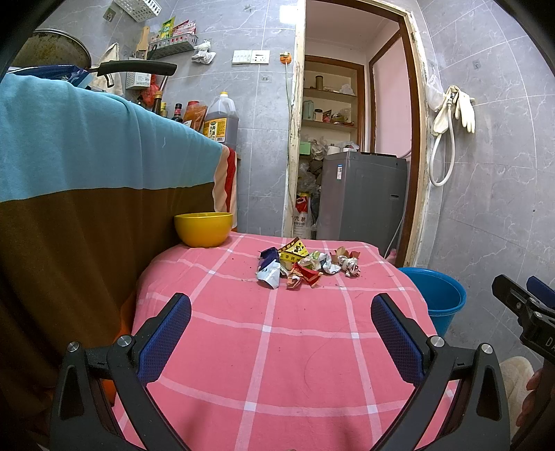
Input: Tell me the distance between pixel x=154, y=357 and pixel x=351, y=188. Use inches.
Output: Approximately 52.8 inches.
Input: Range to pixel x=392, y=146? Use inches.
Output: Approximately 58.4 inches.
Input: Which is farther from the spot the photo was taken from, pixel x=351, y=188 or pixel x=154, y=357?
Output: Pixel x=351, y=188.
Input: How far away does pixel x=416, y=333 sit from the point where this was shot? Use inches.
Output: Approximately 2.7 inches.
